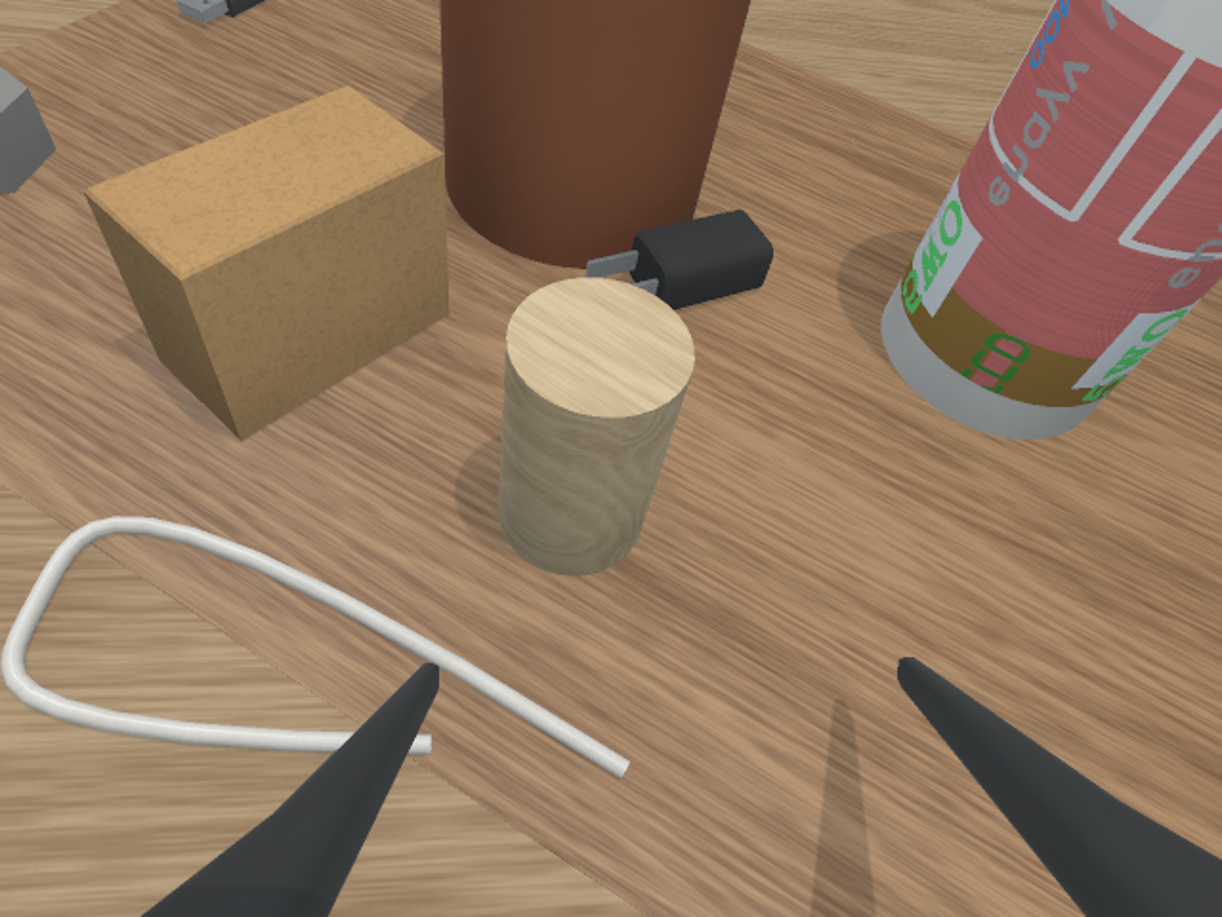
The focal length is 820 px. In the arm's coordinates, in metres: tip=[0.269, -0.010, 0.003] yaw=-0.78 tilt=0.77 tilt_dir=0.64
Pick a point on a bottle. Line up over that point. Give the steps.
Bottle: pixel (1072, 222)
Spot straight below the gripper: (651, 705)
Error right in the picture ≈ 0.088 m
Error up in the picture ≈ 0.090 m
Picture right, in the arm's axes = (cos(yaw), sin(yaw)) = (cos(-0.78), sin(-0.78)) = (0.711, -0.703)
Picture up, in the arm's axes = (-sin(yaw), cos(yaw)) = (0.703, 0.711)
Move = error right × picture right + error up × picture up = 0.088 × (0.711, -0.703) + 0.090 × (0.703, 0.711) = (0.126, 0.002) m
Target = tip + move = (0.269, -0.010) + (0.126, 0.002) = (0.395, -0.008) m
Distance to move = √(0.126² + 0.002²) = 0.126 m
Lined up before the move (within 0.02 m)? 0.126 ≥ 0.02, so no
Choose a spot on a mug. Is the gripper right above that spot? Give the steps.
Mug: pixel (581, 117)
Spot straight below the gripper: (651, 705)
Error right in the picture ≈ -0.023 m
Error up in the picture ≈ 0.135 m
Picture right, in the arm's axes = (cos(yaw), sin(yaw)) = (cos(-0.78), sin(-0.78)) = (0.711, -0.703)
Picture up, in the arm's axes = (-sin(yaw), cos(yaw)) = (0.703, 0.711)
Move = error right × picture right + error up × picture up = -0.023 × (0.711, -0.703) + 0.135 × (0.703, 0.711) = (0.079, 0.112) m
Target = tip + move = (0.269, -0.010) + (0.079, 0.112) = (0.348, 0.102) m
Distance to move = √(0.079² + 0.112²) = 0.137 m
Lined up (within 0.02 m)? 0.137 ≥ 0.02, so no
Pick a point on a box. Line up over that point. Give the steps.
Box: pixel (281, 253)
Spot straight below the gripper: (651, 705)
Error right in the picture ≈ -0.084 m
Error up in the picture ≈ 0.077 m
Picture right, in the arm's axes = (cos(yaw), sin(yaw)) = (cos(-0.78), sin(-0.78)) = (0.711, -0.703)
Picture up, in the arm's axes = (-sin(yaw), cos(yaw)) = (0.703, 0.711)
Move = error right × picture right + error up × picture up = -0.084 × (0.711, -0.703) + 0.077 × (0.703, 0.711) = (-0.006, 0.114) m
Target = tip + move = (0.269, -0.010) + (-0.006, 0.114) = (0.263, 0.104) m
Distance to move = √((-0.006)² + 0.114²) = 0.114 m
Lined up before the move (within 0.02 m)? 0.114 ≥ 0.02, so no
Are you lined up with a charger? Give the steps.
Charger: pixel (694, 258)
Spot straight below the gripper: (651, 705)
Error right in the picture ≈ 0.014 m
Error up in the picture ≈ 0.124 m
Picture right, in the arm's axes = (cos(yaw), sin(yaw)) = (cos(-0.78), sin(-0.78)) = (0.711, -0.703)
Picture up, in the arm's axes = (-sin(yaw), cos(yaw)) = (0.703, 0.711)
Move = error right × picture right + error up × picture up = 0.014 × (0.711, -0.703) + 0.124 × (0.703, 0.711) = (0.097, 0.078) m
Target = tip + move = (0.269, -0.010) + (0.097, 0.078) = (0.366, 0.068) m
Distance to move = √(0.097² + 0.078²) = 0.124 m
Lined up (within 0.02 m)? 0.124 ≥ 0.02, so no
